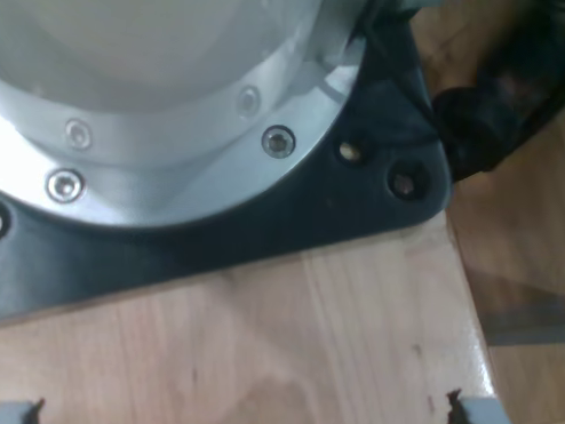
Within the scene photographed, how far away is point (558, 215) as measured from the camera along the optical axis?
102.7 cm

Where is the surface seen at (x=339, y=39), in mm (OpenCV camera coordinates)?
(10, -30, 123)

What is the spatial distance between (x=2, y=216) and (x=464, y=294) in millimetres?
122

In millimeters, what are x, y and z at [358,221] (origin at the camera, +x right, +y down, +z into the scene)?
(20, 2, 188)

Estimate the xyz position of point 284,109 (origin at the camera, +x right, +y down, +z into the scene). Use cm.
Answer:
(0.0, -2.0, 13.7)

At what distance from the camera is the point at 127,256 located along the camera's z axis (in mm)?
166

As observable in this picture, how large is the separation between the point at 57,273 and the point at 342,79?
0.086 m

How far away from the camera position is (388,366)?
187 millimetres

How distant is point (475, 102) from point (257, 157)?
7.6 cm

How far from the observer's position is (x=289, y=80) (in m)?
0.118

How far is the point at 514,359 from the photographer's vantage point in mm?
973

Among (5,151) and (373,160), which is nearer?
(5,151)

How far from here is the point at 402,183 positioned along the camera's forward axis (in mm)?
194

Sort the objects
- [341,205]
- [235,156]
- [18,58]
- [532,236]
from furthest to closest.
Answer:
[532,236] → [341,205] → [235,156] → [18,58]

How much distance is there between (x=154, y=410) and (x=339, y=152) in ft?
0.266

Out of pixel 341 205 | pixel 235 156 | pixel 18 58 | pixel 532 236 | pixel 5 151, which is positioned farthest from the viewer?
pixel 532 236

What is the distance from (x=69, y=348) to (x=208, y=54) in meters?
0.112

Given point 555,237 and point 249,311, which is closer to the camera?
point 249,311

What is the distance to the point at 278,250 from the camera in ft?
0.600

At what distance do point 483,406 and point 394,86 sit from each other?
0.098 meters

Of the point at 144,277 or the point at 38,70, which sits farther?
the point at 144,277

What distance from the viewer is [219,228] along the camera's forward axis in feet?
0.552

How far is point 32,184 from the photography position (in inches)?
6.48
